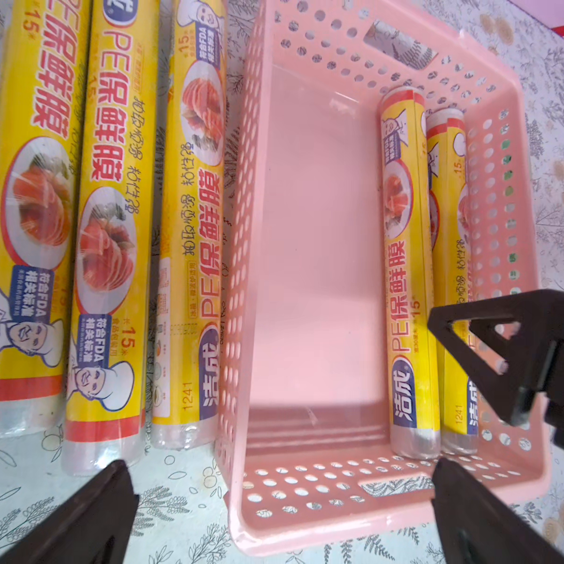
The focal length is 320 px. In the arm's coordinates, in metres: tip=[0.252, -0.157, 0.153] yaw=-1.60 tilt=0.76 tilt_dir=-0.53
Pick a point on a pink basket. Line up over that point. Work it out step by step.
Pink basket: at (335, 493)
Spot straight below the gripper: (236, 428)
Gap right in the picture ≈ 0.067 m
Gap up in the picture ≈ -0.044 m
Picture right, in the arm's axes = (cos(yaw), sin(yaw)) = (cos(-1.60), sin(-1.60)) = (-0.029, -1.000)
Picture up, in the arm's axes = (-sin(yaw), cos(yaw)) = (1.000, -0.029)
Move = gap right * picture right + gap up * picture up = 0.067 * (-0.029, -1.000) + (-0.044) * (1.000, -0.029) = (-0.046, -0.066) m
New position = tip + move = (0.252, -0.157) + (-0.046, -0.066) = (0.206, -0.223) m
Length of the move = sqrt((-0.046)^2 + (-0.066)^2) = 0.080 m
Lined up before moving (within 0.02 m)? 0.080 >= 0.02, so no
